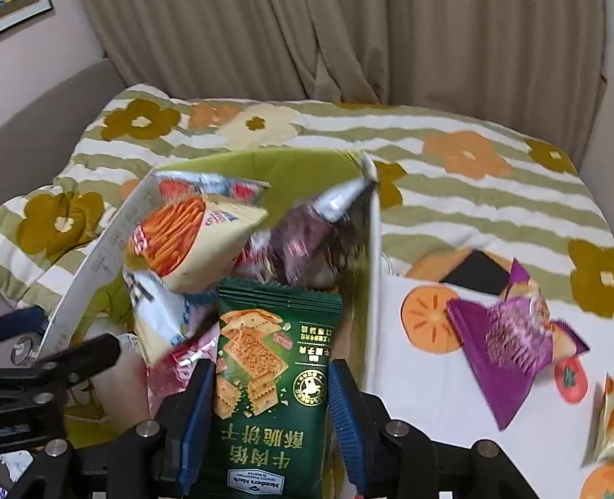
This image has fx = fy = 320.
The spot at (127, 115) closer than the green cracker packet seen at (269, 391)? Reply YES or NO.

NO

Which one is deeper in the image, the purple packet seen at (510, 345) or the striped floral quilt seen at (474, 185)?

the striped floral quilt

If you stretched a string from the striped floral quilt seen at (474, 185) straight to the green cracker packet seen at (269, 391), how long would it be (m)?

0.833 meters

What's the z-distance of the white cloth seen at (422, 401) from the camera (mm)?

253 millimeters

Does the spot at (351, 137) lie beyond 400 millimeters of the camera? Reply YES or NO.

YES

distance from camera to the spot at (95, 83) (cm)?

102.2 centimeters

